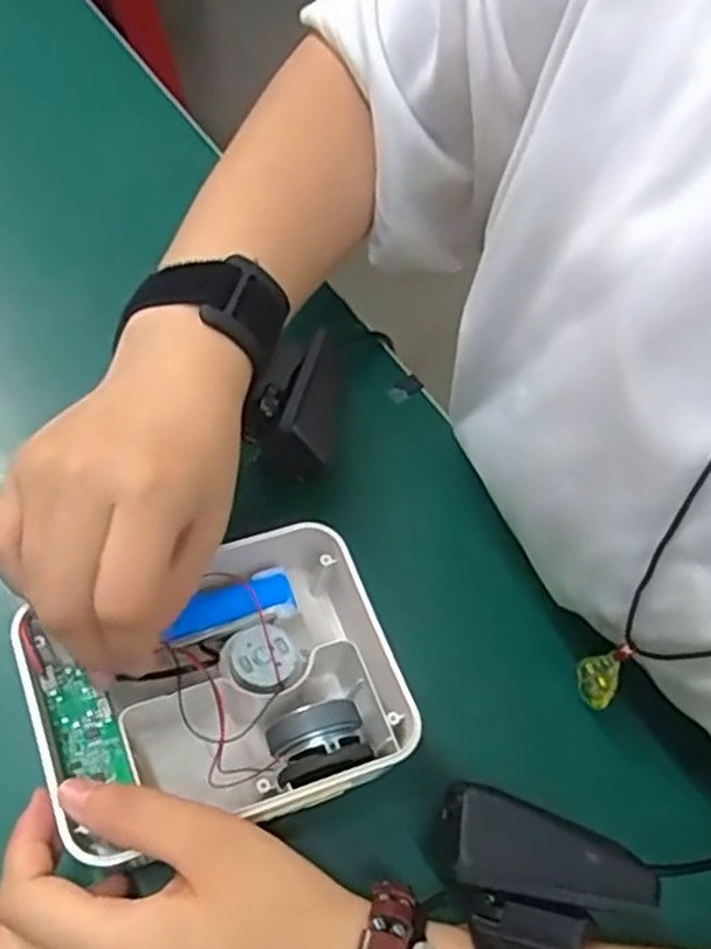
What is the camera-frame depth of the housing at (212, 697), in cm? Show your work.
Opposite edges: (37, 753), (389, 641)
True size across the view: about 13.9 cm
Size in the image = sqrt((389 - 37)^2 + (753 - 641)^2) = 369 px
Focal length: about 780 px
Depth = focal length * true size / size in the image = 780 * 13.9 / 369 = 29.4 cm
